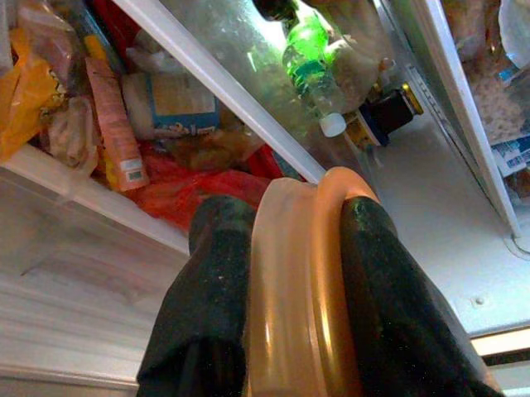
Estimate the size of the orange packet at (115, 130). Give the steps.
Physical size ~ 14.4 cm
Opposite edges: (93, 58), (134, 188)
Apparent size = sqrt((134 - 93)**2 + (188 - 58)**2) = 136 px
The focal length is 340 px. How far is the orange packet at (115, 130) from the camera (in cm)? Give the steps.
Distance from the camera = focal length * physical size / apparent size = 340 * 14.4 / 136 = 36.0 cm
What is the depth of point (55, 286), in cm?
54.7
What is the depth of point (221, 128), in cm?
45.5
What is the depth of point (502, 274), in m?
0.465
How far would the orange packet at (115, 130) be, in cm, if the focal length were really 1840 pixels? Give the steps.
Distance from the camera = focal length * physical size / apparent size = 1840 * 14.4 / 136 = 194.8 cm
